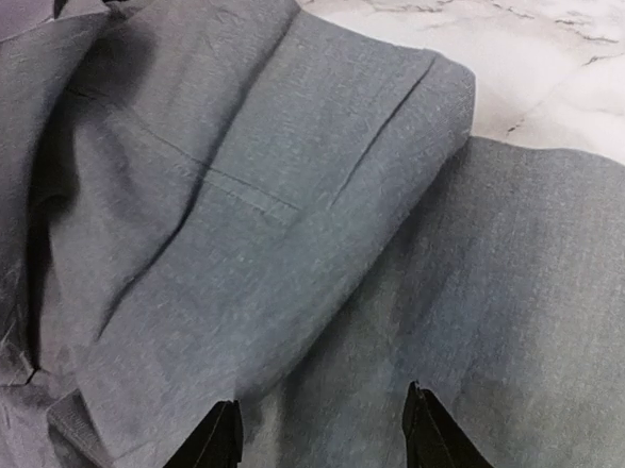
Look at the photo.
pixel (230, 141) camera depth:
155 mm
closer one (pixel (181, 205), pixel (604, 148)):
pixel (604, 148)
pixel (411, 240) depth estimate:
125 mm
